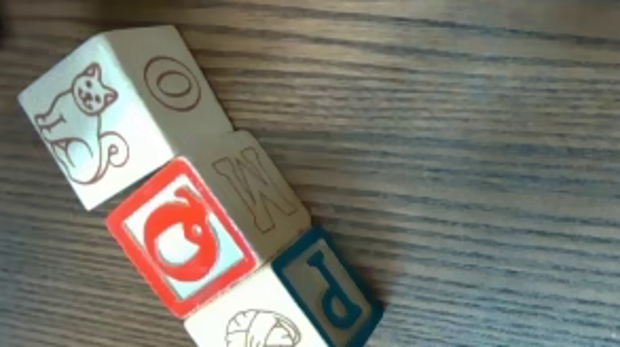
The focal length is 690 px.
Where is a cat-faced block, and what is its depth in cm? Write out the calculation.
Location: (123, 106)
Edge pixels: (49, 149), (195, 64)
Size in pixels = √((195 − 49)² + (149 − 64)²) = 169 px
Real size ≈ 3.9 cm
Depth = focal length × real size ÷ size in pixels = 690 × 3.9 ÷ 169 = 15.9 cm
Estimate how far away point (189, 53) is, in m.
0.169
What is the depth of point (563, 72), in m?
0.145
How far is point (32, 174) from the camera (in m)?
0.200
